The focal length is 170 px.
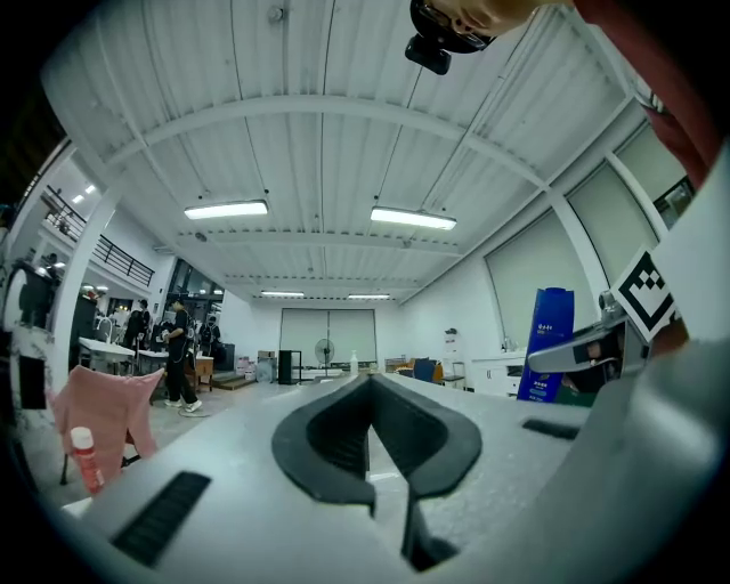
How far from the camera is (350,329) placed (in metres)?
5.774

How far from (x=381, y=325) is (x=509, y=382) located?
4422 millimetres

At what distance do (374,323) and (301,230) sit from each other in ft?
13.800

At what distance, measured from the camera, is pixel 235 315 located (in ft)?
16.559

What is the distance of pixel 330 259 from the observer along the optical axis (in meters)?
3.600

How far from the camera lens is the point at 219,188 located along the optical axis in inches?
64.54

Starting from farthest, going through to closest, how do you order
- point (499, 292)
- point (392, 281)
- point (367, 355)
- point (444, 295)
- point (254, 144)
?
1. point (367, 355)
2. point (392, 281)
3. point (444, 295)
4. point (499, 292)
5. point (254, 144)

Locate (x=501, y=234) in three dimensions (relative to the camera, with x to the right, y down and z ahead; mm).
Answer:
(2529, -996, 2691)

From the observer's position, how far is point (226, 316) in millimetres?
4954

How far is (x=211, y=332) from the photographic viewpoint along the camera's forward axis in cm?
403.8

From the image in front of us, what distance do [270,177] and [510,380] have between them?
4009 millimetres

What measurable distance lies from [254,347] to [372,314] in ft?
13.794

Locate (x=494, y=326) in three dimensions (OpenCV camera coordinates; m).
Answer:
(2.346, 0.734, 2.710)

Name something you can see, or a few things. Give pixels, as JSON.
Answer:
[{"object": "blue bottle", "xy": [548, 343]}]

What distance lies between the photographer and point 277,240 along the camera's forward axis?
8.408ft

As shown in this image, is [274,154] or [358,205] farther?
[358,205]

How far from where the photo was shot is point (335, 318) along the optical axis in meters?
5.740
